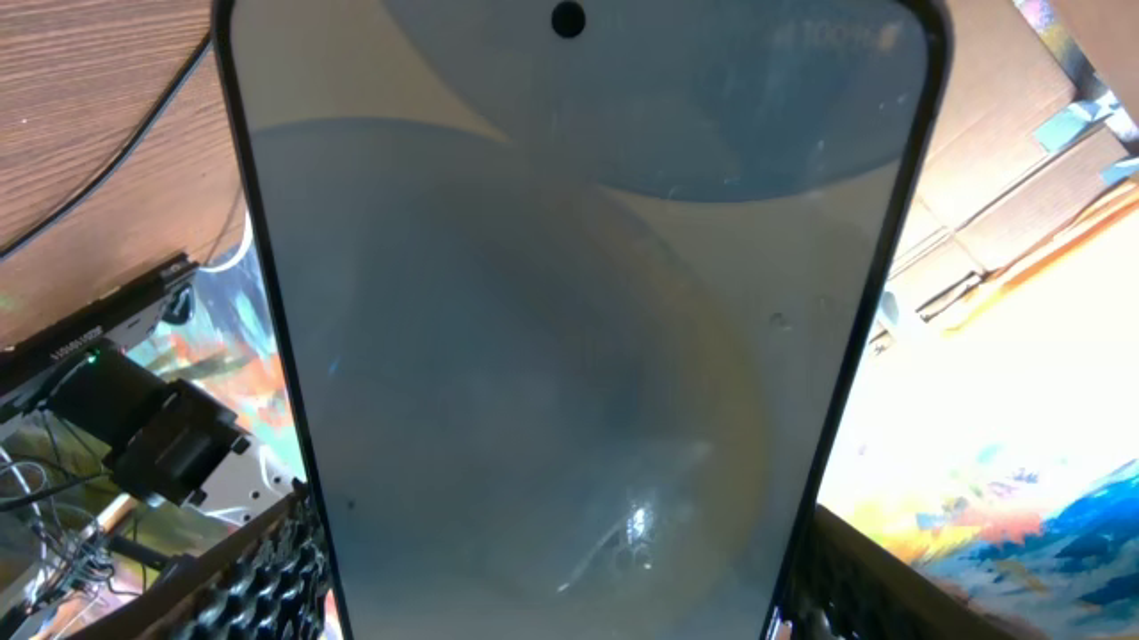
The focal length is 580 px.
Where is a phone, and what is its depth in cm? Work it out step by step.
Location: (588, 356)
Opposite edges: (273, 320), (871, 320)
Apparent span = 871 - 273 = 598 px
Physical span ≈ 7.5 cm
Distance from the camera = focal length · physical span / apparent span = 580 · 7.5 / 598 = 7.3 cm
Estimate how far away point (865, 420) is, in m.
1.056
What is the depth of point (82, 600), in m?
1.392
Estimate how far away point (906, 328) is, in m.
0.946
